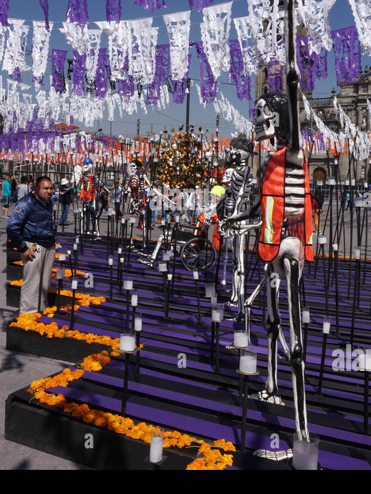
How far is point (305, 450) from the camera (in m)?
2.486
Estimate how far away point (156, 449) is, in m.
2.801
